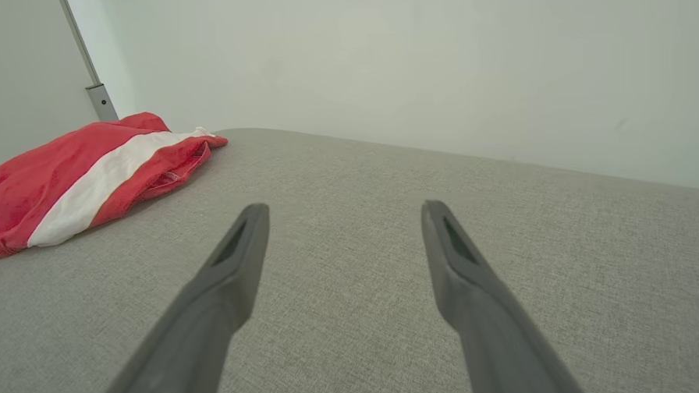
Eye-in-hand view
Q1. Which object lies further away from the lens, pixel (326,391) or pixel (612,57)? Answer in a sentence.
A1. Between pixel (326,391) and pixel (612,57), the one lying at greater depth is pixel (612,57).

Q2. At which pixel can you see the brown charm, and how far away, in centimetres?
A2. This photo doesn't show any brown charm.

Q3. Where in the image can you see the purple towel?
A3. There isn't a purple towel in this view.

Q4. Distance from pixel (187,35) to pixel (272,115)? Answer in a sentence.
A4. In the real scene, pixel (272,115) and pixel (187,35) are separated by 26.8 centimetres, point to point.

Q5. Where in the image can you see the garment?
A5. (15,192)

